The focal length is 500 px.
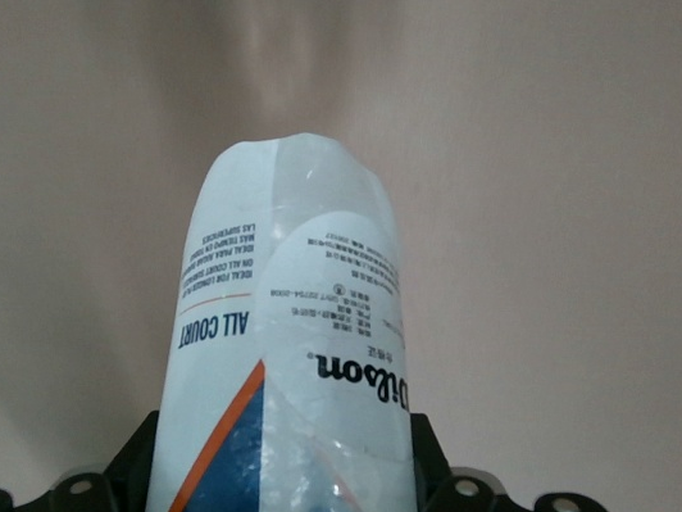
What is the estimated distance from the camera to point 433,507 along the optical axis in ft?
0.346

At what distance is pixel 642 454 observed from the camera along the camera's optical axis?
16.28 inches

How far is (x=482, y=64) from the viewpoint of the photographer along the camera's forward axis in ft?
0.825

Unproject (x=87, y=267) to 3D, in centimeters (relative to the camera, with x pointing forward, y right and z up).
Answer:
(31.6, -16.5, -0.8)

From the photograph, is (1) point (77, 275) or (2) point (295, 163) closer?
(2) point (295, 163)

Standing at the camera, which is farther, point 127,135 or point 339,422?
point 127,135

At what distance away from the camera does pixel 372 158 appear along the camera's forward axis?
0.915 feet

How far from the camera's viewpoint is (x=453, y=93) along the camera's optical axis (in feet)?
0.852

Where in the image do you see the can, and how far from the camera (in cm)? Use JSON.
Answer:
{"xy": [283, 359], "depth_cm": 11.4}

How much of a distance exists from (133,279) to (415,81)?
0.699 ft

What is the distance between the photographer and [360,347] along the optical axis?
0.401 feet

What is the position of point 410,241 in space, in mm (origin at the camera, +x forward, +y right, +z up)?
(306, 42, 9)

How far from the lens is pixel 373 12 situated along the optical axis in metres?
0.239

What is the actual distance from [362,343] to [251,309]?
2.8 cm

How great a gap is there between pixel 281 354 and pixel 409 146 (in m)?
0.188

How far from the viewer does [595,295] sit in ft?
1.072

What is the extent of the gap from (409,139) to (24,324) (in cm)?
29.3

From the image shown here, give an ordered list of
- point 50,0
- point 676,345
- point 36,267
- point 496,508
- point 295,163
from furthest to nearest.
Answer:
point 676,345, point 36,267, point 50,0, point 295,163, point 496,508
